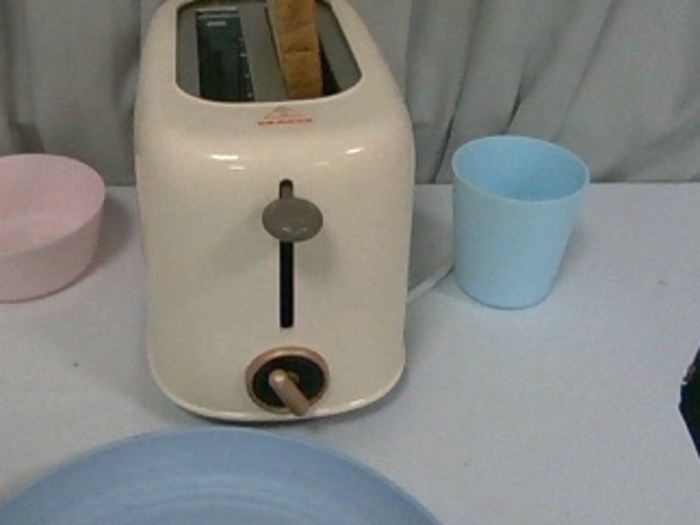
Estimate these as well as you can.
### If the light blue cup and the toaster swapped places, which one would move rightward in the picture, the light blue cup or the toaster? Format: JSON
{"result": "the toaster"}

### What sign is the light blue cup's horizontal offset from centre if leftward counts as positive, positive or negative? Format: JSON
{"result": "negative"}

